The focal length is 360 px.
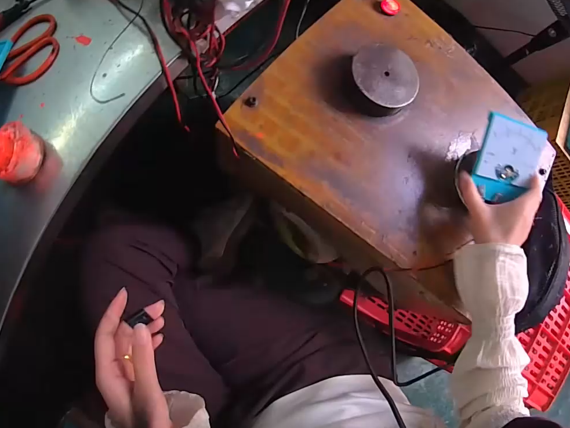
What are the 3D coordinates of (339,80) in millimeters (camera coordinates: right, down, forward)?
(66, -176, 441)

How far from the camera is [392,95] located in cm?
41.0

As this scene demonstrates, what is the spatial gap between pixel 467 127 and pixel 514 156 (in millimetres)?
100

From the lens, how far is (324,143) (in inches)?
16.85

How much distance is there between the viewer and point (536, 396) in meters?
0.51

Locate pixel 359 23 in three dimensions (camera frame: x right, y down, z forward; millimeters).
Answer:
(93, -272, 448)

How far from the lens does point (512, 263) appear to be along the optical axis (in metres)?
0.36

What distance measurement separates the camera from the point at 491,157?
38.0cm

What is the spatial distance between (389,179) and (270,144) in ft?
0.51

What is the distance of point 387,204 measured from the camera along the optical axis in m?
0.43

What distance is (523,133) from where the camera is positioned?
14.52 inches

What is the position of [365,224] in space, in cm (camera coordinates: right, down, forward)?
(9.7, 1.2, 42.2)

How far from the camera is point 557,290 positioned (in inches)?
17.69

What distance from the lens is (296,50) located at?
43.1 cm

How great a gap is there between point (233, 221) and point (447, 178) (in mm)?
501

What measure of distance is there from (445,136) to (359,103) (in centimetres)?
13.3

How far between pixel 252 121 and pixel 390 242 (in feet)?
0.73
